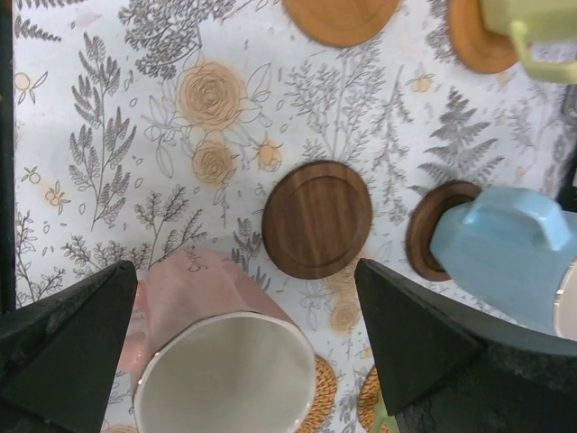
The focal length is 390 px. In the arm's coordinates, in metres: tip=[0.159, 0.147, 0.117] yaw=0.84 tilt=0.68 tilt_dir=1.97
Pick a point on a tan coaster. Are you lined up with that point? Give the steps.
Tan coaster: at (329, 378)
Going straight down, the gripper lands at: (188, 203)
Error right in the picture: about 0.113 m
Error up in the picture: about -0.162 m
Picture right, in the arm's axes = (cos(yaw), sin(yaw)) = (cos(0.84), sin(0.84)) = (0.667, 0.745)
Picture up, in the arm's axes = (-sin(yaw), cos(yaw)) = (-0.745, 0.667)
Move = error right * picture right + error up * picture up = 0.113 * (0.667, 0.745) + (-0.162) * (-0.745, 0.667) = (0.196, -0.024) m
Goal = tip + move = (0.159, 0.147) + (0.196, -0.024) = (0.355, 0.123) m
Distance to move = sqrt(0.196^2 + (-0.024)^2) = 0.197 m
Lined up (within 0.02 m)? 0.197 >= 0.02, so no
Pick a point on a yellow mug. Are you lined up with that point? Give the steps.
Yellow mug: at (542, 22)
Going straight down, the gripper lands at: (188, 203)
Error right in the picture: about 0.214 m
Error up in the picture: about 0.110 m
Picture right, in the arm's axes = (cos(yaw), sin(yaw)) = (cos(0.84), sin(0.84)) = (0.667, 0.745)
Picture up, in the arm's axes = (-sin(yaw), cos(yaw)) = (-0.745, 0.667)
Move = error right * picture right + error up * picture up = 0.214 * (0.667, 0.745) + 0.110 * (-0.745, 0.667) = (0.061, 0.233) m
Goal = tip + move = (0.159, 0.147) + (0.061, 0.233) = (0.220, 0.380) m
Distance to move = sqrt(0.061^2 + 0.233^2) = 0.241 m
Lined up (within 0.02 m)? 0.241 >= 0.02, so no
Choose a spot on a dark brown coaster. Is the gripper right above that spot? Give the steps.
Dark brown coaster: at (318, 212)
Going straight down, the gripper lands at: (188, 203)
Error right in the picture: about 0.093 m
Error up in the picture: about -0.013 m
Picture right, in the arm's axes = (cos(yaw), sin(yaw)) = (cos(0.84), sin(0.84)) = (0.667, 0.745)
Picture up, in the arm's axes = (-sin(yaw), cos(yaw)) = (-0.745, 0.667)
Move = error right * picture right + error up * picture up = 0.093 * (0.667, 0.745) + (-0.013) * (-0.745, 0.667) = (0.072, 0.061) m
Goal = tip + move = (0.159, 0.147) + (0.072, 0.061) = (0.231, 0.208) m
Distance to move = sqrt(0.072^2 + 0.061^2) = 0.094 m
Lined up (within 0.02 m)? 0.094 >= 0.02, so no
